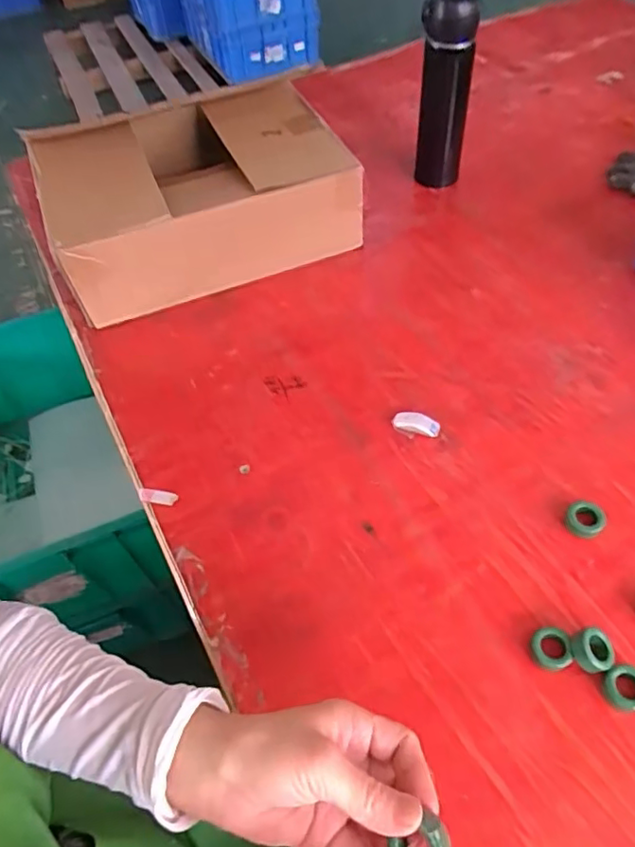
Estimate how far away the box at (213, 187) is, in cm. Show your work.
Endpoints: (47, 244), (361, 165)
Actual span ~ 40.2 cm
Span in the image = sqrt((361 - 47)**2 + (244 - 165)**2) = 324 px
Focal length ~ 580 px
Depth = focal length * actual span / span in the image = 580 * 40.2 / 324 = 72.0 cm
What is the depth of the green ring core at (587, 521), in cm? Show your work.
Endpoints: (564, 519), (606, 519)
Actual span ~ 3.6 cm
Span in the image = 606 - 564 = 42 px
Depth = focal length * actual span / span in the image = 580 * 3.6 / 42 = 49.7 cm
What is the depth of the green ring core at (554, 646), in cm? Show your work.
Endpoints: (529, 649), (572, 649)
Actual span ~ 3.3 cm
Span in the image = 572 - 529 = 43 px
Depth = focal length * actual span / span in the image = 580 * 3.3 / 43 = 44.5 cm
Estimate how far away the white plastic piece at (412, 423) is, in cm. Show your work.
Endpoints: (392, 419), (440, 428)
Actual span ~ 4.8 cm
Span in the image = sqrt((440 - 392)**2 + (428 - 419)**2) = 49 px
Depth = focal length * actual span / span in the image = 580 * 4.8 / 49 = 56.8 cm
